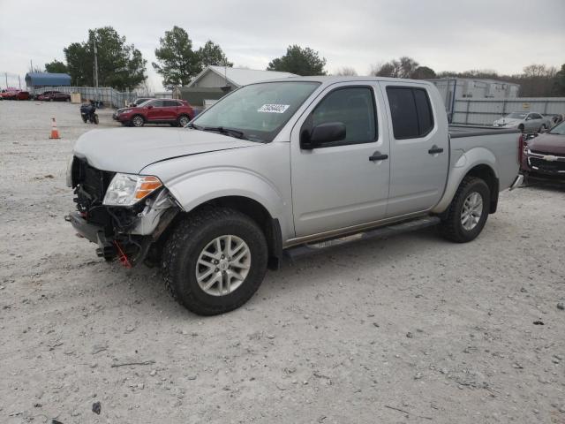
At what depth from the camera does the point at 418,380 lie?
284 centimetres

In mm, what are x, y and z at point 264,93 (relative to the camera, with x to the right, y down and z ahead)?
(-177, -1161, 4441)

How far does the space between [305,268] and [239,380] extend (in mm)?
1984

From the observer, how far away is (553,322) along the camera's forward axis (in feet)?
11.9

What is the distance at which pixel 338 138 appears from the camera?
372cm

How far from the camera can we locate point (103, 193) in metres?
3.44

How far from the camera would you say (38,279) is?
4.12 metres

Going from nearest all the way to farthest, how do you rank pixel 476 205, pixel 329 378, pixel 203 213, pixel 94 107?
1. pixel 329 378
2. pixel 203 213
3. pixel 476 205
4. pixel 94 107

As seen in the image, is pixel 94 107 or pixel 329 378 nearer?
pixel 329 378

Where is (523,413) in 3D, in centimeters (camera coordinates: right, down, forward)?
(136, 114, 256)

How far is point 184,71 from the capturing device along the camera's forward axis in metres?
69.9

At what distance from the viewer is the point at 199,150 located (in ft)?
11.2

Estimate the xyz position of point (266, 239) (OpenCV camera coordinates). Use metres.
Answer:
(-0.14, 0.24, 3.84)

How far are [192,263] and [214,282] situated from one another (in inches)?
9.9

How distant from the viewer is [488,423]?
2469 millimetres

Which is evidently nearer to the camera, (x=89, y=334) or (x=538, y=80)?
(x=89, y=334)

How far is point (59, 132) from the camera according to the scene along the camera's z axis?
20125mm

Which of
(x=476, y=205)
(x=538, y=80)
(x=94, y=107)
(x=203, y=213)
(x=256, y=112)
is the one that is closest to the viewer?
(x=203, y=213)

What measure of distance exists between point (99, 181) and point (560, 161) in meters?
8.71

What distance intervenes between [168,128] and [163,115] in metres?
22.9

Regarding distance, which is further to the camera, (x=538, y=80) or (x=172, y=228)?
(x=538, y=80)

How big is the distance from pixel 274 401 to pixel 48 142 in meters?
15.5

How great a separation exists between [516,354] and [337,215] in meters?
1.78
